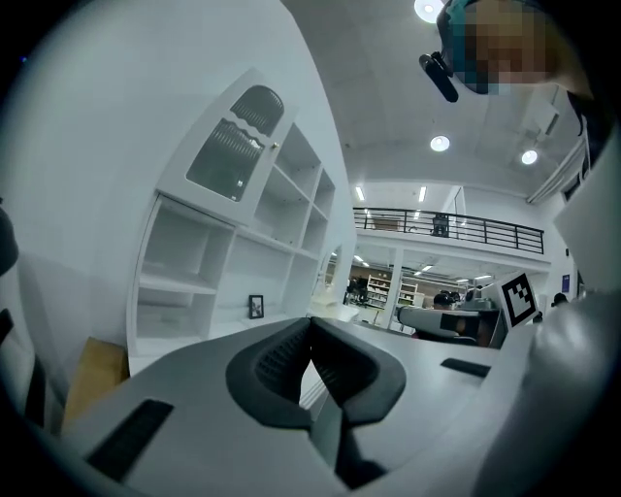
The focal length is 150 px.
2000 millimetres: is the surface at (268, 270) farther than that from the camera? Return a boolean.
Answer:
False
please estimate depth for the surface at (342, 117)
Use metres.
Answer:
Around 3.840 metres
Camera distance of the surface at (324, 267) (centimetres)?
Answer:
Around 176.6 centimetres
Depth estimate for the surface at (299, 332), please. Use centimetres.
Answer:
Around 9.2 centimetres
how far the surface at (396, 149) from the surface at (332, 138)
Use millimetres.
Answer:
Around 4247 millimetres
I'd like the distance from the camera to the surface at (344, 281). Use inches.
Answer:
Around 103.4 inches
